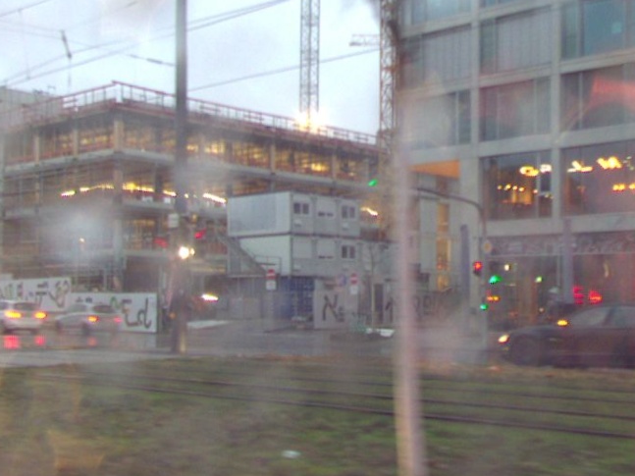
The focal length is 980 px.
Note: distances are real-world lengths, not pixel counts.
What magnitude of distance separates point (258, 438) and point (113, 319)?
37.9 m

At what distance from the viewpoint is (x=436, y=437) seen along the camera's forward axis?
9.59 meters

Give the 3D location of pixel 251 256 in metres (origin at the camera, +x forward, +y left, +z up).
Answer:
(67.22, 4.52, -1.25)

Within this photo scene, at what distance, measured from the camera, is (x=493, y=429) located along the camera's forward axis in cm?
984

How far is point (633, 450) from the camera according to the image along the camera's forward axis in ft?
27.6

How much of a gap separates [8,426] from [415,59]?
663 centimetres

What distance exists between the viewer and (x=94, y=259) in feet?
245

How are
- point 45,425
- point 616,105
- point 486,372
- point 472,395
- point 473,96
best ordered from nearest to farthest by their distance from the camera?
1. point 45,425
2. point 472,395
3. point 486,372
4. point 616,105
5. point 473,96

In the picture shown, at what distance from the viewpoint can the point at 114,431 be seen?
10.7 meters

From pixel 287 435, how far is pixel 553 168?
35610mm

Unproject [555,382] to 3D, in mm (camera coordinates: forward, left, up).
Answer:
(16147, -3961, -2330)

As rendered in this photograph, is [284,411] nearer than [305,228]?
Yes

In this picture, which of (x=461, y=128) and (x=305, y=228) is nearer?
(x=461, y=128)

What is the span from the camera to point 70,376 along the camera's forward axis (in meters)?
17.7

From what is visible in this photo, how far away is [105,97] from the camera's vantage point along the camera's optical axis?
7349 cm

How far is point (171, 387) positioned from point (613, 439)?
27.4 feet

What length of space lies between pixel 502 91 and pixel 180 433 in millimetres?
37966

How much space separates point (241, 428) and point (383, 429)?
1576mm

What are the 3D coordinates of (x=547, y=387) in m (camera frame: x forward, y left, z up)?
(15.26, -3.61, -2.28)

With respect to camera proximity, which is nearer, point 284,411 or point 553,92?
point 284,411

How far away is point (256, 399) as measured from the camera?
1323 cm

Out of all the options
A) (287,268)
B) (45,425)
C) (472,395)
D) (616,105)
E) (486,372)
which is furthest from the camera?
(287,268)

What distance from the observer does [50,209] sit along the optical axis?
7922 centimetres
